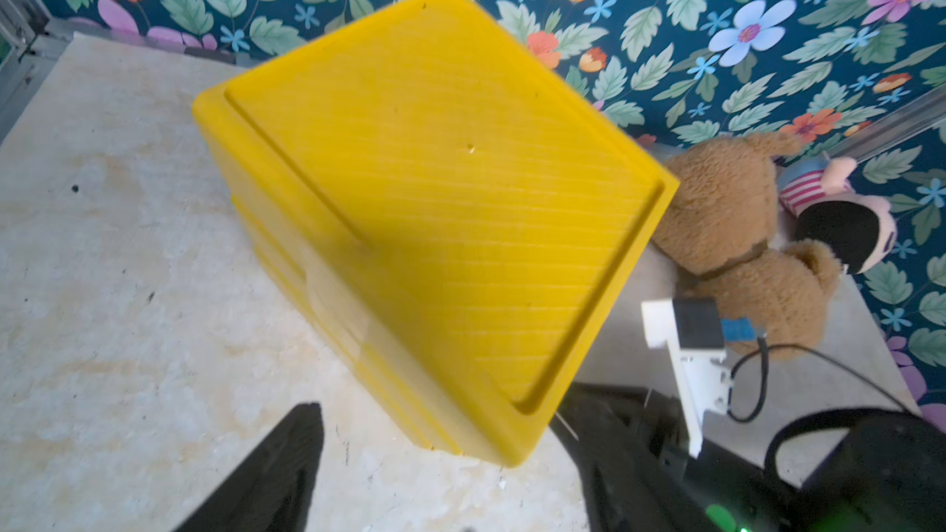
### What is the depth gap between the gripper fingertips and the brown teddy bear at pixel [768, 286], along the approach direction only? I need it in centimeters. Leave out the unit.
25

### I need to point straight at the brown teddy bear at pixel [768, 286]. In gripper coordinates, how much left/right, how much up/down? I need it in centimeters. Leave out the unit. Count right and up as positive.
[33, -15]

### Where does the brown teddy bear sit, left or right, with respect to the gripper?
right

